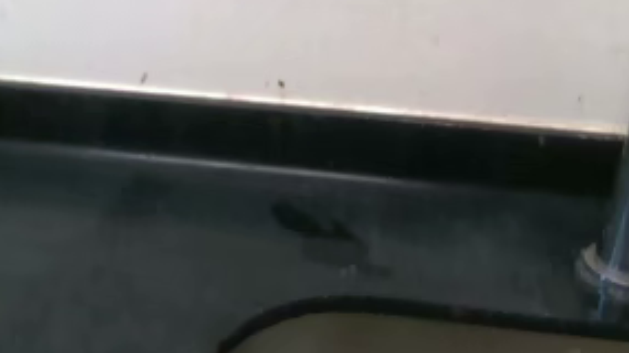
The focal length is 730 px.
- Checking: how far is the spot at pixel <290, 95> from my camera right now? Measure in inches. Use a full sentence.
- Seen from the camera, the spot at pixel <290, 95> lies at a depth of 20.2 in.
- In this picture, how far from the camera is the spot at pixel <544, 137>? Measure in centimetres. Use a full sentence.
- Seen from the camera, the spot at pixel <544, 137> lies at a depth of 48.6 cm.
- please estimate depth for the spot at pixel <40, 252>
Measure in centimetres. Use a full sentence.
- The spot at pixel <40, 252> lies at roughly 42.1 cm from the camera.
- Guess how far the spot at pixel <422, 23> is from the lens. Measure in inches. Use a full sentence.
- Measured from the camera, the spot at pixel <422, 23> is 18.8 in away.
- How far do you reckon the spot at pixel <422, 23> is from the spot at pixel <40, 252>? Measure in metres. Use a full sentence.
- Taking depth into account, the spot at pixel <422, 23> and the spot at pixel <40, 252> are 0.280 m apart.
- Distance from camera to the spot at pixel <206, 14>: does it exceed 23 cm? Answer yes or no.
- yes
